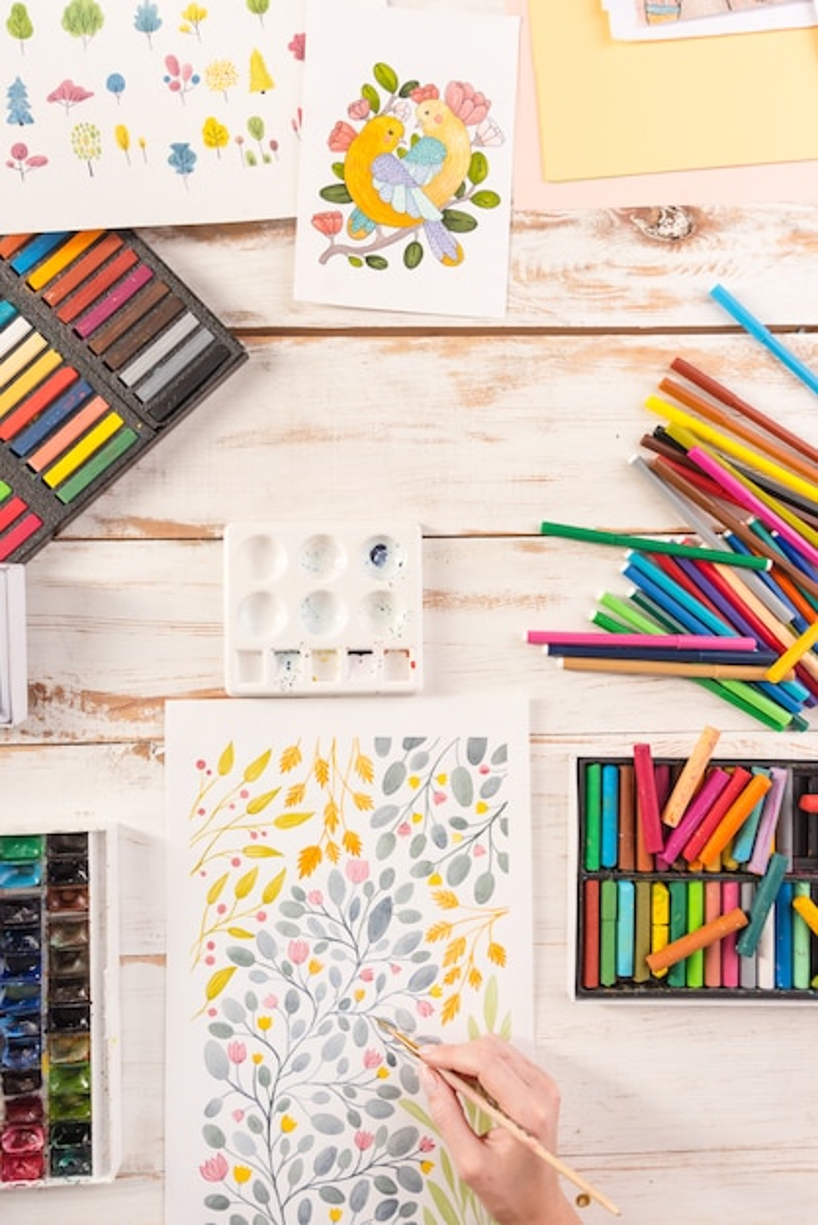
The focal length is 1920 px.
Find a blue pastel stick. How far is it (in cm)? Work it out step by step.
Position in the image: (783, 936)
Edge pixels: (783, 989), (785, 881)
Apparent size = √((785 − 783)² + (989 − 881)²) = 108 px
Actual size ≈ 6.4 cm
Depth = focal length × actual size ÷ apparent size = 1920 × 6.4 ÷ 108 = 113.8 cm
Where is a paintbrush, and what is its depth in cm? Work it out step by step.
Position in the image: (503, 1120)
Edge pixels: (374, 1018), (619, 1216)
Apparent size = √((619 − 374)² + (1216 − 1018)²) = 315 px
Actual size ≈ 17.6 cm
Depth = focal length × actual size ÷ apparent size = 1920 × 17.6 ÷ 315 = 107.3 cm
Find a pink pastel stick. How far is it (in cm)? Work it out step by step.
Position in the image: (648, 799)
Edge pixels: (640, 744), (654, 854)
Apparent size = √((654 − 640)² + (854 − 744)²) = 111 px
Actual size ≈ 6.5 cm
Depth = focal length × actual size ÷ apparent size = 1920 × 6.5 ÷ 111 = 112.4 cm
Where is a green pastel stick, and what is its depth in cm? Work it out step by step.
Position in the image: (593, 816)
Edge pixels: (591, 871), (593, 762)
Apparent size = √((593 − 591)² + (871 − 762)²) = 109 px
Actual size ≈ 6.5 cm
Depth = focal length × actual size ÷ apparent size = 1920 × 6.5 ÷ 109 = 114.5 cm
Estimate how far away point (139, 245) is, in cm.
110.6
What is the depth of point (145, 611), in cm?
113.4
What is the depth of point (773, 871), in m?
1.124
